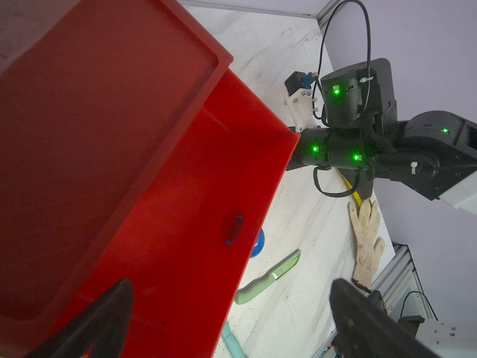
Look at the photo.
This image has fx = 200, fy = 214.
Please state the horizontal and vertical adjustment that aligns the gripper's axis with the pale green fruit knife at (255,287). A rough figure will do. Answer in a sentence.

The in-plane displacement from the gripper axis to the pale green fruit knife at (255,287) amounts to 4 centimetres right and 25 centimetres down.

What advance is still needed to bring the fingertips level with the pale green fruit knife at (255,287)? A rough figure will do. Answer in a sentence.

Only counting the approach direction, the pale green fruit knife at (255,287) is forward of the fingertip plane by 18 centimetres.

